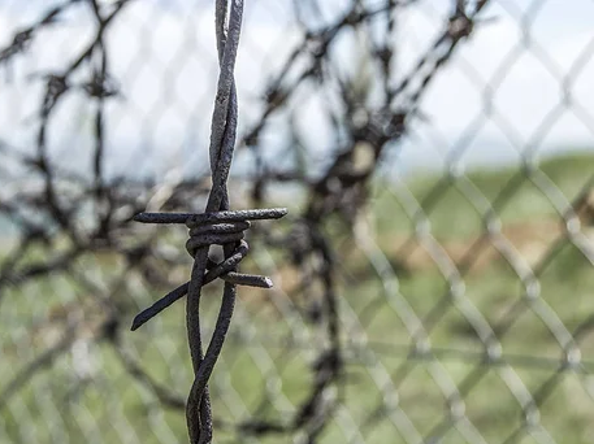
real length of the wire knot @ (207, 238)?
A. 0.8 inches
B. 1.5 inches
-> B
